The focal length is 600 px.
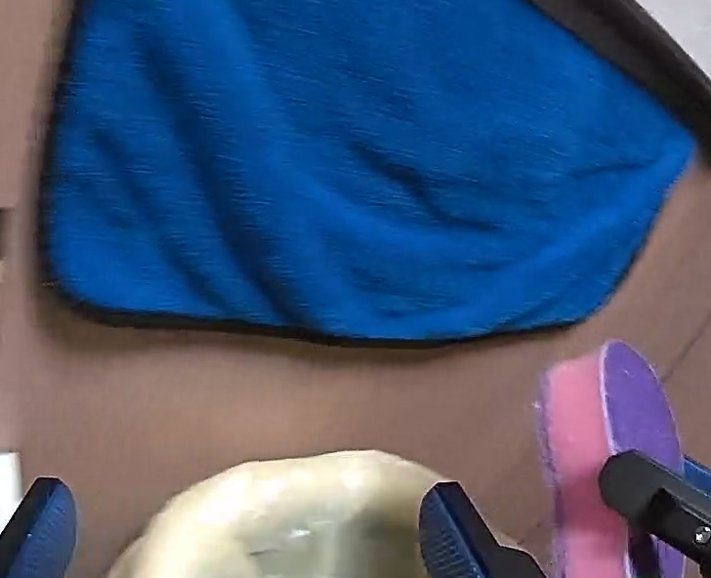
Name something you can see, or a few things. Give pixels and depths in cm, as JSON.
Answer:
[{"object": "blue towel", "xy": [341, 107], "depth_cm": 20.3}, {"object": "sponge", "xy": [580, 425], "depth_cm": 17.9}]

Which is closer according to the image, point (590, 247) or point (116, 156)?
point (116, 156)

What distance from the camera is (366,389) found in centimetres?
32.1

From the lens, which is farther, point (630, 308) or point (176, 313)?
point (630, 308)

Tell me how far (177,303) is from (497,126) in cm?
15.0

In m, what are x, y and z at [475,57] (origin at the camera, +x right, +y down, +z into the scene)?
(0.049, -0.089, 0.219)

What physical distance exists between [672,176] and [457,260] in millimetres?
176

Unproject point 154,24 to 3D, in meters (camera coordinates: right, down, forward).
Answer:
(-0.054, -0.077, 0.153)

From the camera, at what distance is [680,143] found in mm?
326

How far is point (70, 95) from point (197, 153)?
4.6 centimetres

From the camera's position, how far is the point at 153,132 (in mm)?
173

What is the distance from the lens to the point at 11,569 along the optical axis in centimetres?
7.1

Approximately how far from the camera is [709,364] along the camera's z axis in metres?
0.370

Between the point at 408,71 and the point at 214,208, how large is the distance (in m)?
0.086

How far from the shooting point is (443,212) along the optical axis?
259 mm

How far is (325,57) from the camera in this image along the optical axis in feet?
0.620

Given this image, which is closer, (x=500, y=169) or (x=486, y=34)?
(x=486, y=34)

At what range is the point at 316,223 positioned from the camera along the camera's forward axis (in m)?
0.226
